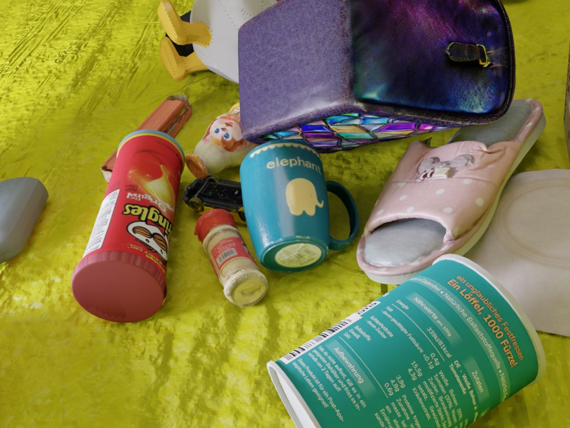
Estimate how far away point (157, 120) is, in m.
0.752
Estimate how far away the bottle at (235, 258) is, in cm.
56.2
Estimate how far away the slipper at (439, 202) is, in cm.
53.3
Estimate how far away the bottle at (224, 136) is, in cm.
69.3
